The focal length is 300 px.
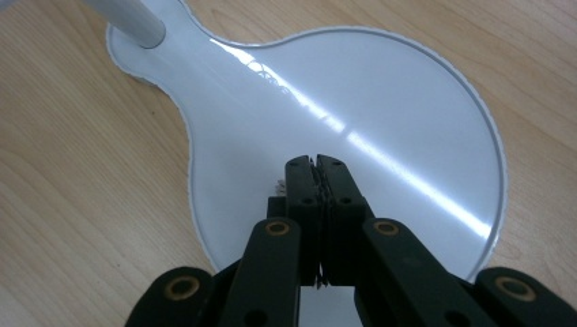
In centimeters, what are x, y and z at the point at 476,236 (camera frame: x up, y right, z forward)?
(-3.8, 9.7, 15.1)

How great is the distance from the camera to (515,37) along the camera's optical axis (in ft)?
0.533

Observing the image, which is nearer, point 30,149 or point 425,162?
point 425,162

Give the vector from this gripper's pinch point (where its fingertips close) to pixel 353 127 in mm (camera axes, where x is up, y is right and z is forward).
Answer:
(26, 27, 51)

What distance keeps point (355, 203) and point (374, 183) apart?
0.086m

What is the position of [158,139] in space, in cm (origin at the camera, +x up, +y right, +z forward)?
(1.5, -8.3, 19.0)

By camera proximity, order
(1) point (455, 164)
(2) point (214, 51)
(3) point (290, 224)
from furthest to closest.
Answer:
(2) point (214, 51) → (1) point (455, 164) → (3) point (290, 224)

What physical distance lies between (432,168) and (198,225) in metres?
0.133

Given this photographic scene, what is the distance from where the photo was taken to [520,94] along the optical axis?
0.527 feet

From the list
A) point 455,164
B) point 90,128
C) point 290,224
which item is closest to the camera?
point 290,224

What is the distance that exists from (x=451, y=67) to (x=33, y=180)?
0.271m

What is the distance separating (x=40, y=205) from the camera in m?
0.200

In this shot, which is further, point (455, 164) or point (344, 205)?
point (455, 164)

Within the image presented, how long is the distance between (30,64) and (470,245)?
0.302 m

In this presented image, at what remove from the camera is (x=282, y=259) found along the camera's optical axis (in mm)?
61

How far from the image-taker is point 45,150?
0.661 feet

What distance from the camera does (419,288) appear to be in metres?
0.052

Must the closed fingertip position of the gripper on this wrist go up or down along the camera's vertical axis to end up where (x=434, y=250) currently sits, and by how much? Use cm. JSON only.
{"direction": "down", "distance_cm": 3.8}

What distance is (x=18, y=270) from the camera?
19.9 cm

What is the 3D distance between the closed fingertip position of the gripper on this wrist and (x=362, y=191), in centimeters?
5.8

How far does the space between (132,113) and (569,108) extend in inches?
10.03

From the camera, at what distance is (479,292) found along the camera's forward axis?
2.18 inches

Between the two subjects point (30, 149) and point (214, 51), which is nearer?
point (214, 51)

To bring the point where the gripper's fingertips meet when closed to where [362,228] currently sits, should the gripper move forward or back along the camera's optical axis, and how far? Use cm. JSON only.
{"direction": "back", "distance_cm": 4.0}

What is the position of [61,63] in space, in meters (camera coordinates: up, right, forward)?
(0.069, -0.157, 0.203)

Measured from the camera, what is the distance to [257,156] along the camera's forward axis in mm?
169

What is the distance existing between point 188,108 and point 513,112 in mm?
183
